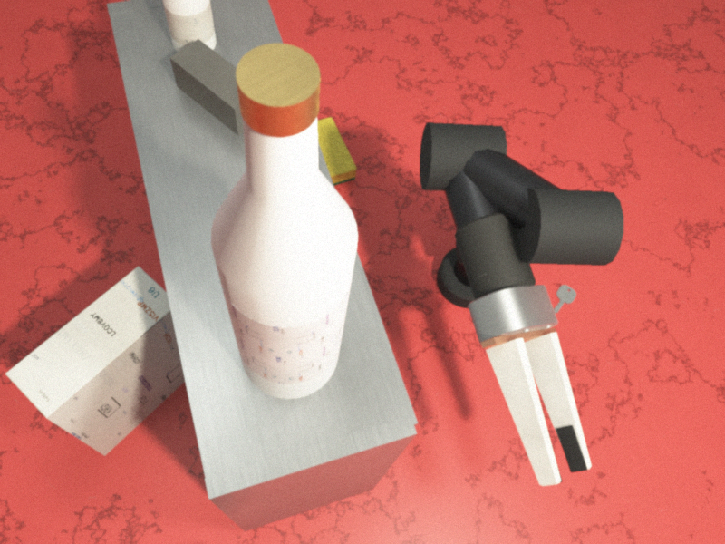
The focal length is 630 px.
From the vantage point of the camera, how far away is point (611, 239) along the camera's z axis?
1.706 feet

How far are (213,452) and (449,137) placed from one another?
34.1cm

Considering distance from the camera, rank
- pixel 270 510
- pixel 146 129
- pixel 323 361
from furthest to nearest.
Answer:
pixel 270 510 > pixel 146 129 > pixel 323 361

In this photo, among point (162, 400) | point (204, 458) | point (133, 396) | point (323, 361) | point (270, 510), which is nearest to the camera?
point (323, 361)

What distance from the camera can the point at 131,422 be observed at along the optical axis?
2.434 ft

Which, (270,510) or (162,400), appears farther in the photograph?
(162,400)

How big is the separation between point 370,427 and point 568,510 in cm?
42.1

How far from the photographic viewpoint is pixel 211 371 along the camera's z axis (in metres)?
0.48

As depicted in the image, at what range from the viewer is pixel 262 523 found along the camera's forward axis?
70.2 cm

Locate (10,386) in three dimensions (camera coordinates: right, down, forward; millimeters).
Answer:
(-433, 141, 771)

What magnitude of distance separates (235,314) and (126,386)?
0.37 metres

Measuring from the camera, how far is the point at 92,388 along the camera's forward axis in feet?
1.99

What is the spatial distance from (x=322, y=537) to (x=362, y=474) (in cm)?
18.6

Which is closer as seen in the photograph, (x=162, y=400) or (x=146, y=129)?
(x=146, y=129)

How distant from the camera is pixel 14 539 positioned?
0.70 metres

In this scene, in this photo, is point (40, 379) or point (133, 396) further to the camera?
point (133, 396)

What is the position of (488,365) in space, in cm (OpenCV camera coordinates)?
(16.9, 12.6, 83.9)

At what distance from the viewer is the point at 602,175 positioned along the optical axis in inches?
39.32

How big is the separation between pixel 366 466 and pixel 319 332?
229 millimetres

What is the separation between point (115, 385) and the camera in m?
0.64

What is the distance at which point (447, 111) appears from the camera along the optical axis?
3.373 ft

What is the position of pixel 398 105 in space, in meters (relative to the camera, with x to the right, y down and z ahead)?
(0.059, -0.272, 1.025)

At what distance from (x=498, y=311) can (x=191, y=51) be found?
0.36m
